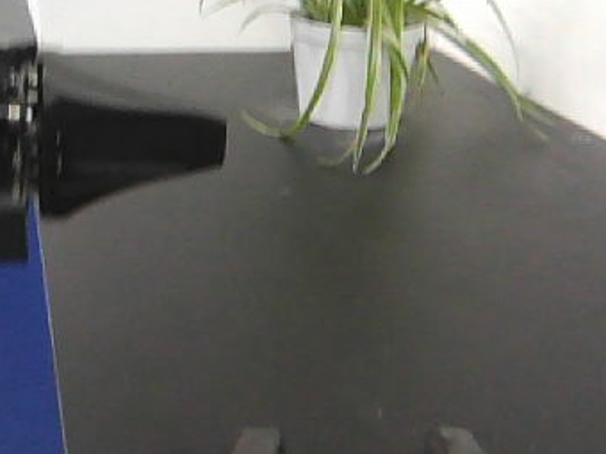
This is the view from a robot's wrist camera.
(1) Compute the depth of point (337,399) in camera coordinates.
Solution: 0.603 m.
(2) Compute the depth of point (59,387) in camera coordinates.
Solution: 0.605 m.
(3) Compute the depth of point (164,387) in camera coordinates.
Solution: 0.610 m.
(4) Compute the depth of point (334,136) in camera coordinates.
Solution: 1.135 m.
(5) Compute the depth of point (134,11) in camera coordinates.
Solution: 1.460 m.
